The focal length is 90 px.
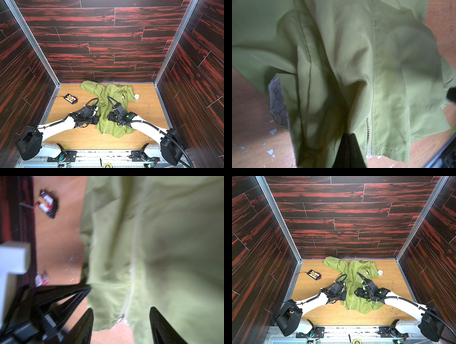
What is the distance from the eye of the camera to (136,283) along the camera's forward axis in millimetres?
169

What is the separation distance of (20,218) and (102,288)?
65.5 cm

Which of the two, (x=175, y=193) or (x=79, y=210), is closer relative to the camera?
(x=175, y=193)

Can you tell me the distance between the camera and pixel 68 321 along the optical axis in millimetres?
382

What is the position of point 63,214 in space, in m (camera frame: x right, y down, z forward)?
(-0.181, -0.163, 0.371)

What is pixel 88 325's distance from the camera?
86mm

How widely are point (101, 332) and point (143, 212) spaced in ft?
1.015

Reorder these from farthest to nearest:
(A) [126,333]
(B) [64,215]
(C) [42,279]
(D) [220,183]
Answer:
1. (C) [42,279]
2. (B) [64,215]
3. (A) [126,333]
4. (D) [220,183]

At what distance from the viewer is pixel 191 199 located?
109mm

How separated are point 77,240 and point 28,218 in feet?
1.539

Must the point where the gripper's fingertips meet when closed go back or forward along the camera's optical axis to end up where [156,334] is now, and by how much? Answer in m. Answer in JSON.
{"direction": "back", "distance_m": 0.021}

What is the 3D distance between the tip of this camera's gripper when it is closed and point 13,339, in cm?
11.2

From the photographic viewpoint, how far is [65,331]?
0.391 metres

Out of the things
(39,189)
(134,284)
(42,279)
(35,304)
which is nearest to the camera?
(35,304)

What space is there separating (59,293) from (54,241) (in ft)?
1.097

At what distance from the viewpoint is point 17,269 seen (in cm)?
11.7

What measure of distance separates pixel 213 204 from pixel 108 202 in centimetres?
13.8

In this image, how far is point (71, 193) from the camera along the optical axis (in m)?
0.336

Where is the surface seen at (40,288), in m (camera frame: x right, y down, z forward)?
(-0.112, 0.042, 0.160)

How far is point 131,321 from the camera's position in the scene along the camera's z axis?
0.200 metres

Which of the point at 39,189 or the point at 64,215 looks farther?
the point at 39,189

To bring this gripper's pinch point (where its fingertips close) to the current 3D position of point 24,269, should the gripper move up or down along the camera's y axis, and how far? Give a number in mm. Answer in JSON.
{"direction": "up", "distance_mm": 39}

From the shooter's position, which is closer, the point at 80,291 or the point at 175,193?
the point at 175,193

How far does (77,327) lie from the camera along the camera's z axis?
2.83 inches

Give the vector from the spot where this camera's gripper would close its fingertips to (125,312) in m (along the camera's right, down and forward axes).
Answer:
(0.023, 0.058, 0.109)

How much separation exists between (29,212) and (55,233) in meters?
0.330

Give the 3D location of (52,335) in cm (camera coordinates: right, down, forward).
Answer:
(-9.0, 10.8, 15.5)
